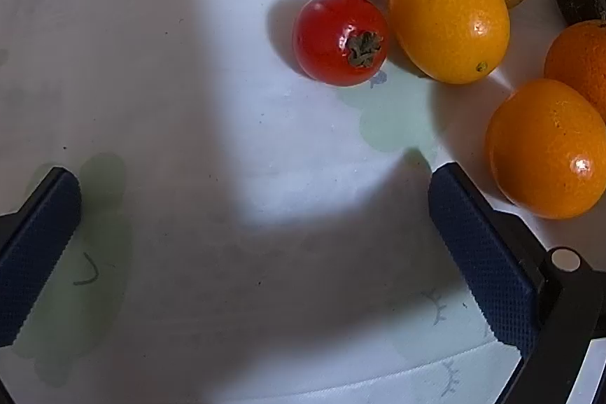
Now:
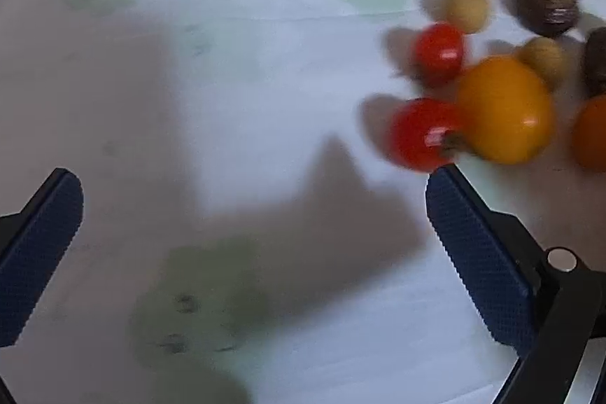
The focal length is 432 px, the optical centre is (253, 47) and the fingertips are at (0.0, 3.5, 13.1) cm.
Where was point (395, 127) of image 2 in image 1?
[300, 27]
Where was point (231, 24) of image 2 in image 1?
out of view
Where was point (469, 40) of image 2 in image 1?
out of view
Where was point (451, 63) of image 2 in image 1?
out of view
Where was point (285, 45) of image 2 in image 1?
out of view
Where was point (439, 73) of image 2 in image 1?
out of view
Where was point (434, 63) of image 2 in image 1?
out of view
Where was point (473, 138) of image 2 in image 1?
[405, 49]
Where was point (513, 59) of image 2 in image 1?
out of view
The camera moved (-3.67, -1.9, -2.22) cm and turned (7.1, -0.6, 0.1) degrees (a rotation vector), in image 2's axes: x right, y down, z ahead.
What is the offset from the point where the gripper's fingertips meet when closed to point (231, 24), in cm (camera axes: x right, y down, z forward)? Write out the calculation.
In image 1: out of view, so can't triangulate
Depth by eye ≈ 20.6 cm
Right of the camera = (x - centre x) · depth / focal length = (231 - 253) · 20.6 / 432 = -1.0 cm
Down from the camera = (y - centre y) · depth / focal length = (24 - 47) · 20.6 / 432 = -1.1 cm
From the fingertips = (right, down, depth) - fingertips = (-1.0, -1.1, 20.6) - (0.0, 3.5, 13.1) = (-1.0, -4.6, 7.5) cm
If I closed now, would that point be between the fingertips? no
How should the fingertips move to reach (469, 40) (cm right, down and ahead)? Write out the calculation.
In image 1: out of view, so can't triangulate
Depth by eye ≈ 19.5 cm
Right of the camera ≈ 10.7 cm
Down from the camera ≈ -0.4 cm
From the fingertips = (right, down, depth) - fingertips = (10.7, -0.4, 19.5) - (0.0, 3.5, 13.1) = (10.7, -3.9, 6.4) cm
If I closed now, would that point be between the fingertips? no
